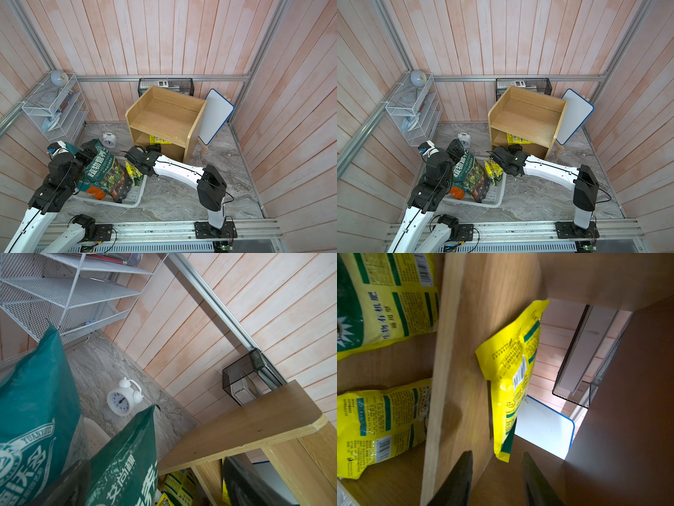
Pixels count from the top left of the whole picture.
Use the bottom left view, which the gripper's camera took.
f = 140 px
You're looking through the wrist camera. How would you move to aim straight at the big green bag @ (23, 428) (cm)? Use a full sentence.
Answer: The alignment correction needed for the big green bag @ (23, 428) in the gripper frame is 9.8 centimeters to the left and 1.3 centimeters up.
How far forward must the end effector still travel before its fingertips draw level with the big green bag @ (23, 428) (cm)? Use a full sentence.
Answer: The along-axis distance from the fingertips to the big green bag @ (23, 428) works out to 1.6 centimeters.
